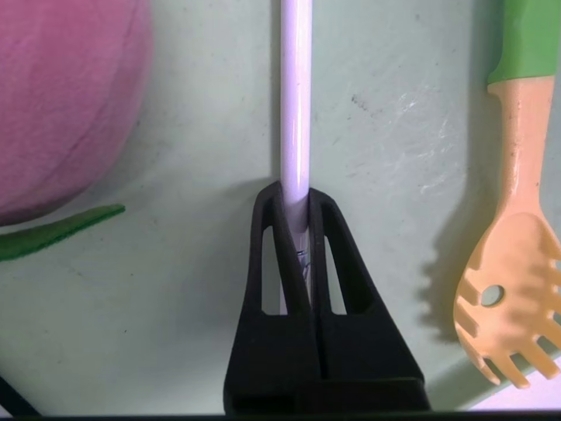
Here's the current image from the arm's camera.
### Using depth, how far is the pasta spoon @ (521, 281) from the pen @ (296, 117) in centimeters? Just the number.
9.7

### Distance between point (140, 165) and point (423, 62) please
[centimeters] Just the number.
9.5

### Checking: how far is the pasta spoon @ (521, 281) from my camera right now in centimeters? Just the number.
13.3

### i need the depth for point (423, 62)
[centimeters] Just the number.
11.8

### If you measured straight from point (473, 258) to point (383, 293) with a ruler, what would you get in centimeters? Just the number.
3.2

### Tell me the distance between the camera and point (204, 293). [centimeters] Just the number.
13.4

### Any idea how far point (209, 185) is from point (204, 293) in centimeters? Just the number.
4.0

